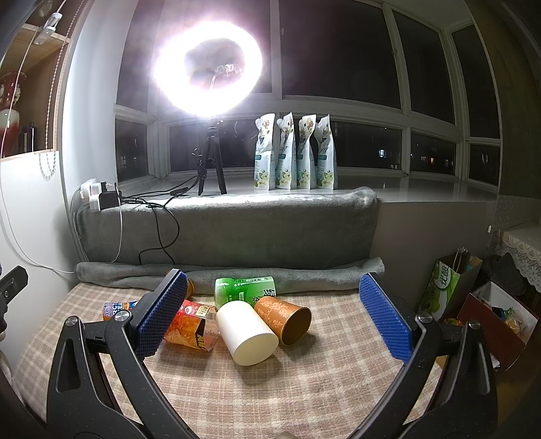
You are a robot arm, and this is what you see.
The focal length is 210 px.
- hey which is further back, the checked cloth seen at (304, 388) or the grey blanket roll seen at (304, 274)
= grey blanket roll
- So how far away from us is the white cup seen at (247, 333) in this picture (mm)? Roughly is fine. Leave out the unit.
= 252
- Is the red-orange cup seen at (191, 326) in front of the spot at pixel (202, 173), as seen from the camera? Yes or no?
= yes
